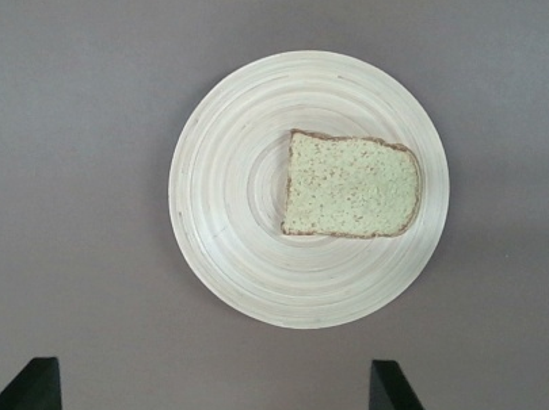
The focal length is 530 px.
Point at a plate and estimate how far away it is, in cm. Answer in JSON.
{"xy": [296, 282], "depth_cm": 59.7}
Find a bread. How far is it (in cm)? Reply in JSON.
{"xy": [354, 187], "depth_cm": 56.9}
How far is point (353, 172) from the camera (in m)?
0.568
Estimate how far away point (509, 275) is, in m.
0.613
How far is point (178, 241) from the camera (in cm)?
57.9
